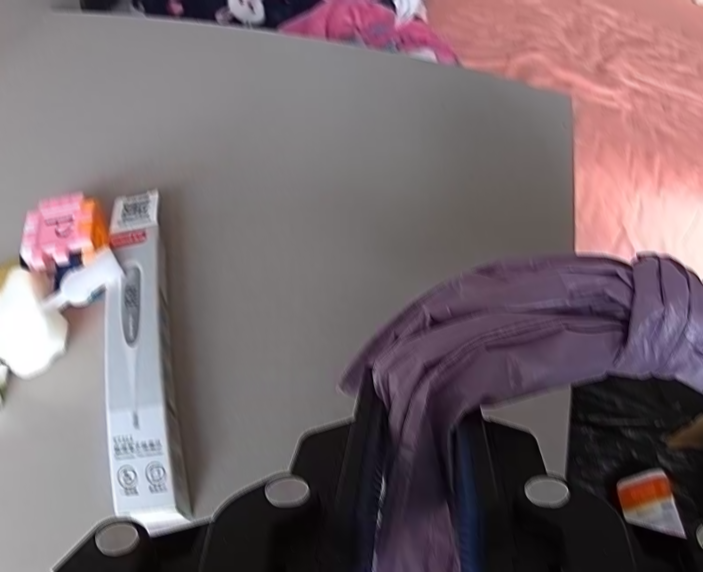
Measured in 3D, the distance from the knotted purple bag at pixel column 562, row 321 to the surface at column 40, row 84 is 16.8 in.
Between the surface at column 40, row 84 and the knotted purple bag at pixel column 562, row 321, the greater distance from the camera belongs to the surface at column 40, row 84.
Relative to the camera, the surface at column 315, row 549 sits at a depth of 2.9 in.
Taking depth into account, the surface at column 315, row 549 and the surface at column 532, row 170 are 12.2 in apart.
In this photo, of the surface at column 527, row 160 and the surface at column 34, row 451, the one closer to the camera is the surface at column 34, row 451.
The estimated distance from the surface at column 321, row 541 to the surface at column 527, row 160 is 12.4 in.
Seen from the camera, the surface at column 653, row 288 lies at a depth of 4.3 in.
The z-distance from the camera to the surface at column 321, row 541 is 2.9 in.
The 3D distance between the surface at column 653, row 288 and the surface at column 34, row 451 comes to 10.1 in.
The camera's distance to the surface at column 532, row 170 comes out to 13.2 in.
